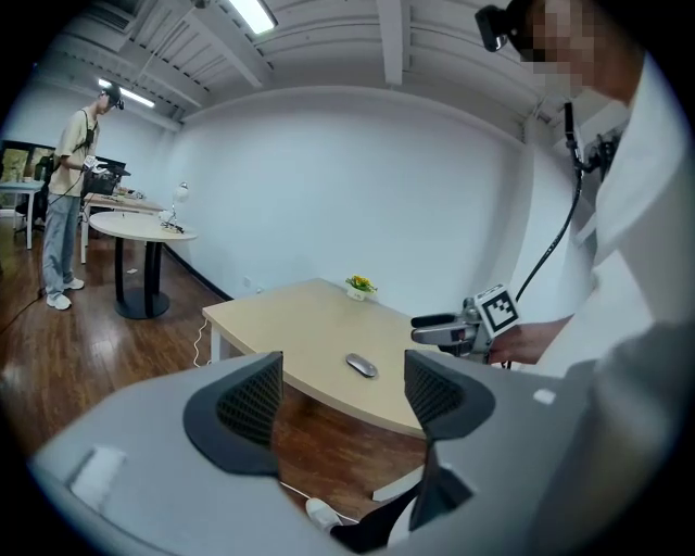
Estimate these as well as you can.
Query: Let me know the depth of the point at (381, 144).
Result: About 117.4 centimetres.
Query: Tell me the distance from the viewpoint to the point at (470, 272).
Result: 111.4 centimetres from the camera.
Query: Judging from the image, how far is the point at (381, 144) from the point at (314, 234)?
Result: Just about 98.5 centimetres.
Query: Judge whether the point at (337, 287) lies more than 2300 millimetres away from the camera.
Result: No
